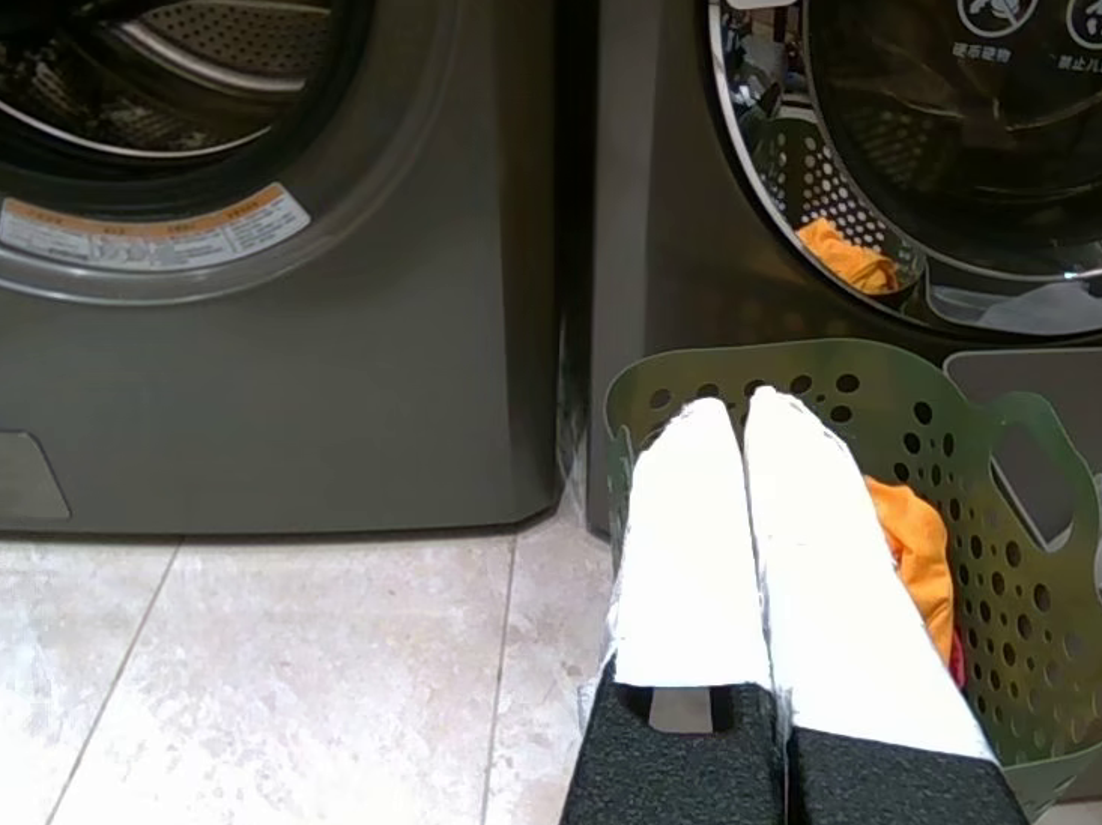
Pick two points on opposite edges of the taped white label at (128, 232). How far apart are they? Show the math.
True size ~ 24.7 cm
Endpoints: (1, 240), (307, 222)
Size in pixels = sqrt((307 - 1)**2 + (240 - 222)**2) = 307 px
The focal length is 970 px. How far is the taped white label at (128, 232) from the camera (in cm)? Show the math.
Distance from the camera = focal length * true size / size in pixels = 970 * 24.7 / 307 = 78.0 cm
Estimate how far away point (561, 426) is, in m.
1.028
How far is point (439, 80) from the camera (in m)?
0.721
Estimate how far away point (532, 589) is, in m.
0.973
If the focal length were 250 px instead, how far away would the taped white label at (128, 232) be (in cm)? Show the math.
Distance from the camera = focal length * true size / size in pixels = 250 * 24.7 / 307 = 20.1 cm
